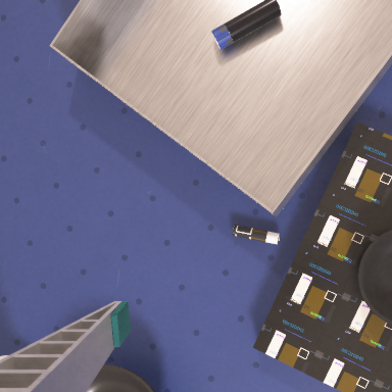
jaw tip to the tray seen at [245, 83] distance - 11.7 in
